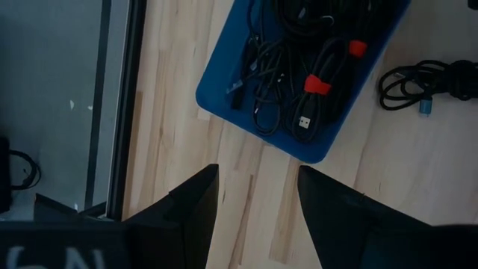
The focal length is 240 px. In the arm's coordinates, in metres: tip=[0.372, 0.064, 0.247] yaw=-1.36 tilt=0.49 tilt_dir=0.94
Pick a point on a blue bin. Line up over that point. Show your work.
Blue bin: at (221, 75)
Where the gripper would land: (304, 154)
Offset right in the picture ≈ -0.114 m
Offset up in the picture ≈ 0.110 m
Picture right, in the arm's axes = (cos(yaw), sin(yaw)) = (cos(-1.36), sin(-1.36)) = (0.209, -0.978)
Picture up, in the arm's axes = (-sin(yaw), cos(yaw)) = (0.978, 0.209)
Move = offset right × picture right + offset up × picture up = -0.114 × (0.209, -0.978) + 0.110 × (0.978, 0.209) = (0.084, 0.134) m
New position = tip + move = (0.372, 0.064) + (0.084, 0.134) = (0.456, 0.198) m
Distance to move = √(0.084² + 0.134²) = 0.158 m
Lined up already (within 0.02 m)? 0.158 ≥ 0.02, so no
